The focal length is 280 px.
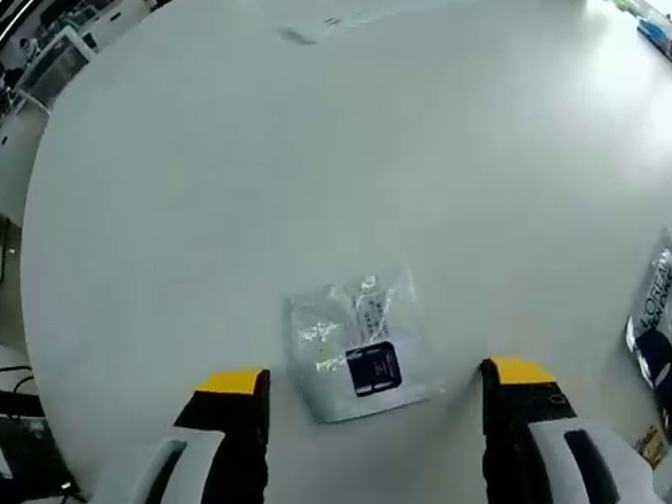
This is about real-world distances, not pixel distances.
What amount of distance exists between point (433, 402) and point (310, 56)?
0.260m

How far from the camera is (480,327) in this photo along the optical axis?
0.120 m

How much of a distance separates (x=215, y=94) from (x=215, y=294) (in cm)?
16.9

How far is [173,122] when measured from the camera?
0.197 meters

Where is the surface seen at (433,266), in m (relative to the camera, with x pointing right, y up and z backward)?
(0.047, -0.007, -0.133)

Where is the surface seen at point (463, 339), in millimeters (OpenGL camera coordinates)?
(59, -42, -120)

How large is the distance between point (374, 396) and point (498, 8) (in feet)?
1.441

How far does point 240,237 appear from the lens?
0.152 meters

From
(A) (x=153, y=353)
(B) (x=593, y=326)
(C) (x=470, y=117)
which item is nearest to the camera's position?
(B) (x=593, y=326)

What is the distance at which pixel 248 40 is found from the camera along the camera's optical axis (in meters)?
0.228

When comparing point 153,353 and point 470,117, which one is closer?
point 153,353

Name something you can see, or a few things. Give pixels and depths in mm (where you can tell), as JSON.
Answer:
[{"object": "white table", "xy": [373, 114], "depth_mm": 168}, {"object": "clear sachet", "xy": [357, 345]}]

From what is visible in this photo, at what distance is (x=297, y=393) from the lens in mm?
122

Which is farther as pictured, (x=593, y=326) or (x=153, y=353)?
(x=153, y=353)

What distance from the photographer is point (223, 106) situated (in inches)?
7.56

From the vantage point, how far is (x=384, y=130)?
0.163 meters

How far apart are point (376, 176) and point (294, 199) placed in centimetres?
4.7

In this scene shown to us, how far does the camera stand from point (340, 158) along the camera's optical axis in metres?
0.160
